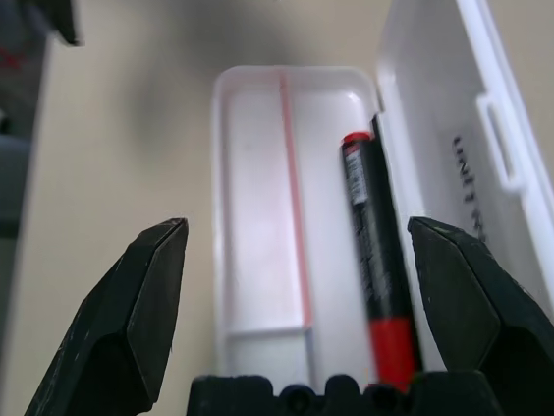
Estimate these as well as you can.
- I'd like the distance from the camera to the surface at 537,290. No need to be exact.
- 10 centimeters
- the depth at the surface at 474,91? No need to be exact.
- 12 centimeters
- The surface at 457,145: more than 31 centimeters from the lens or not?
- No
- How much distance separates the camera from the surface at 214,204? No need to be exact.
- 19 centimeters
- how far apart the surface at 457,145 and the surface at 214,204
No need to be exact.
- 11 centimeters
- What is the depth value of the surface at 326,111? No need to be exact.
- 21 centimeters
